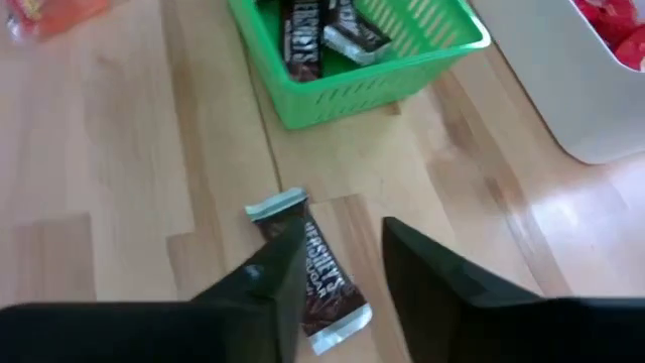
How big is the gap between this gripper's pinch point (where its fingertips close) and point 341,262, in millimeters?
59

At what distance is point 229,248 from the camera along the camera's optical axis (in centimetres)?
15.6

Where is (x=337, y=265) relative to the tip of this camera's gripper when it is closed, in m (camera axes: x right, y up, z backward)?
(-0.003, -0.022, -0.047)

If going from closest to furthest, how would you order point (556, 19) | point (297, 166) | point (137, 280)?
point (137, 280) < point (297, 166) < point (556, 19)

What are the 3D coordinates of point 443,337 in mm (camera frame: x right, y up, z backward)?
(25, -32, -66)

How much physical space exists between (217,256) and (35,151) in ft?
0.332

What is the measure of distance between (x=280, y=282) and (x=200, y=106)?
145 millimetres

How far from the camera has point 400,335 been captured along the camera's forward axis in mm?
156

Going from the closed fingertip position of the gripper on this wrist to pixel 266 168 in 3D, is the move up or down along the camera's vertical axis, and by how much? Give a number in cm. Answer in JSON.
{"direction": "up", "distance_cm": 2.4}

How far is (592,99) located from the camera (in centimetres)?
19.3

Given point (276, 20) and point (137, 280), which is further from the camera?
point (276, 20)

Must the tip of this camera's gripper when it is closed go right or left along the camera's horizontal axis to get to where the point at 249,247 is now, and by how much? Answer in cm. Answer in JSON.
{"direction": "left", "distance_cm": 4.5}

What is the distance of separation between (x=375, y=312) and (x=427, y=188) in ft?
0.249

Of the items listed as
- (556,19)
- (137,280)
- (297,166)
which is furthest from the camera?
(556,19)

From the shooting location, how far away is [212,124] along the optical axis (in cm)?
17.9

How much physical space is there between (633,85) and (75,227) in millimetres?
287

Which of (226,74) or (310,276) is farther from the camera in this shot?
(226,74)

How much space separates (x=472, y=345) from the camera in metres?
0.057

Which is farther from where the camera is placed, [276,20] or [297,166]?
[276,20]

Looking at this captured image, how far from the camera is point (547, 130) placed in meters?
0.226

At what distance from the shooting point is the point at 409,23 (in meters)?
0.200

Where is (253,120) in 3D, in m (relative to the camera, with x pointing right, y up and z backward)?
(-0.038, 0.033, -0.185)

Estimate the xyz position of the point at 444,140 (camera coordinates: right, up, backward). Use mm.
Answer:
(78, 25, -205)

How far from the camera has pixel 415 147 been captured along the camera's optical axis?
0.653 ft

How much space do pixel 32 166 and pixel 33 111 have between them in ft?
0.102

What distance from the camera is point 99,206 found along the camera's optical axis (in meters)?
0.152
